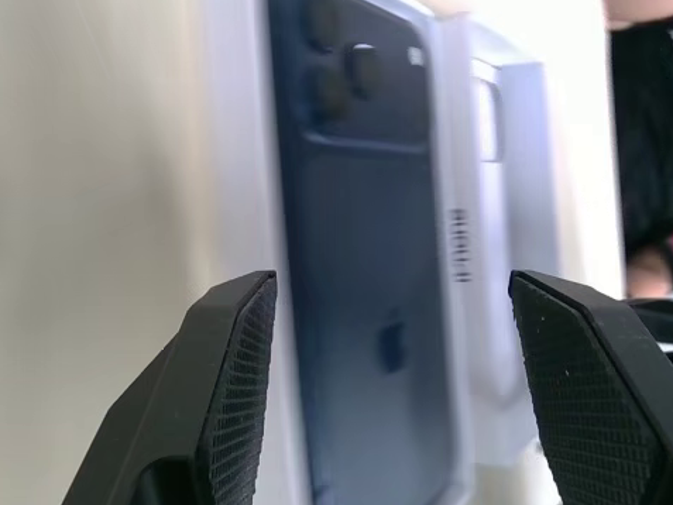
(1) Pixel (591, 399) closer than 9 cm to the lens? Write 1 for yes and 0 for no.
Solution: 1
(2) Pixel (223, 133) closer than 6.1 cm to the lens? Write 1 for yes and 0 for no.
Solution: 0
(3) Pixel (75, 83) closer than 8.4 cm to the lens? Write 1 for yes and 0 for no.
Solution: 0
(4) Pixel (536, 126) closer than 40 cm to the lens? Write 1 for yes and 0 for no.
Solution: 1
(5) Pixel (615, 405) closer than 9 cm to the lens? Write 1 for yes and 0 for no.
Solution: 1
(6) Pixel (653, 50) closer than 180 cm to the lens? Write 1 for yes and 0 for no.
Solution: 1
